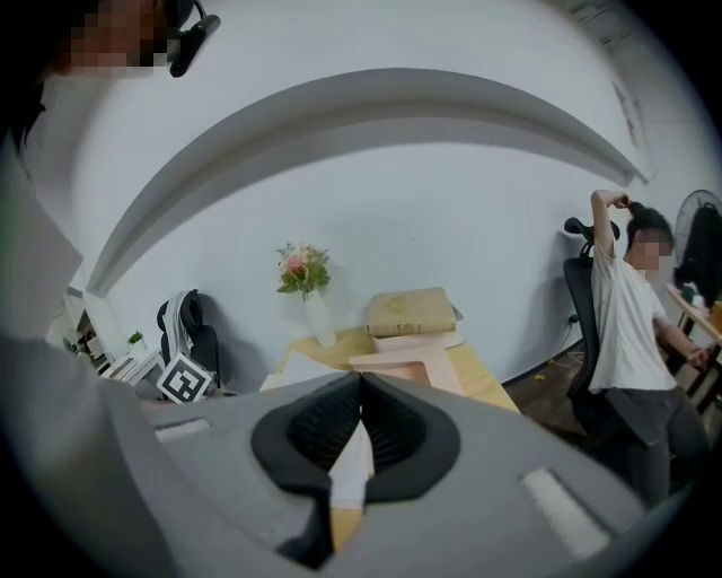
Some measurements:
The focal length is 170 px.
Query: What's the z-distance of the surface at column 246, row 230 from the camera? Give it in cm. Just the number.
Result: 51.7
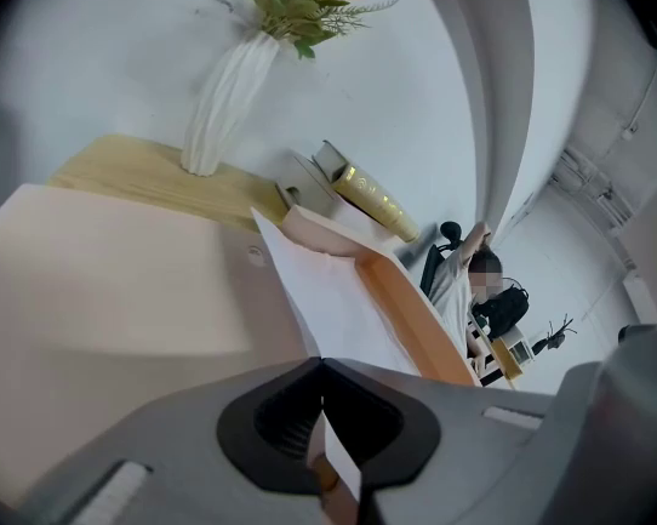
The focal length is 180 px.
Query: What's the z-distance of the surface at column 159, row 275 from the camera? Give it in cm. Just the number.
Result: 11.3
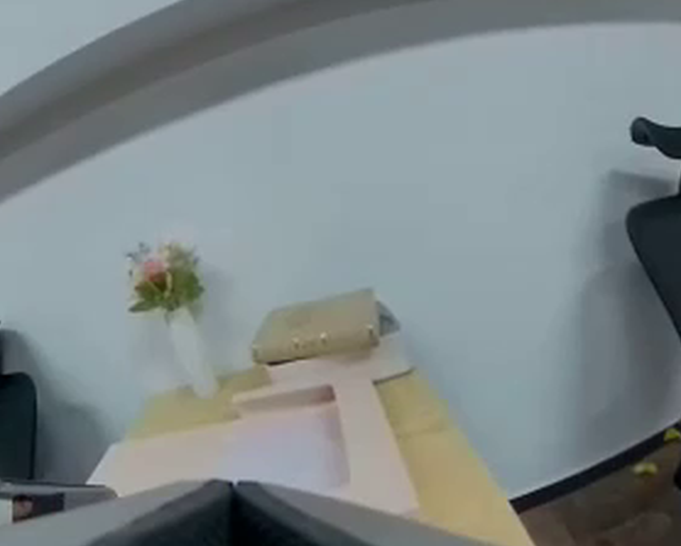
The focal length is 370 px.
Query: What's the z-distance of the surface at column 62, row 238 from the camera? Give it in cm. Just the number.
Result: 71.4
